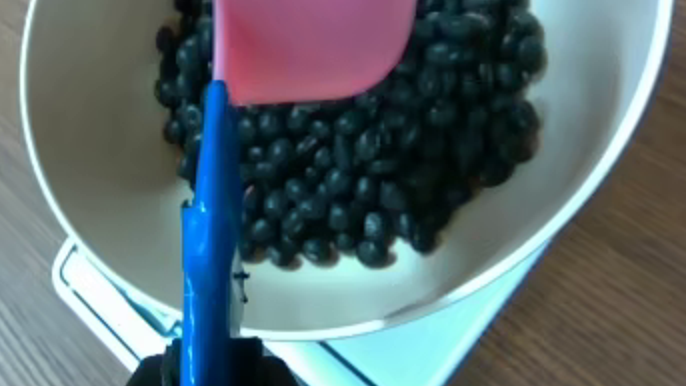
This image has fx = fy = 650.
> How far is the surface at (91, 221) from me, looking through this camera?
17.3 cm
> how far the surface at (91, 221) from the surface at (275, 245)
6.1 cm
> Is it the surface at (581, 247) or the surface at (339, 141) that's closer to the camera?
the surface at (339, 141)
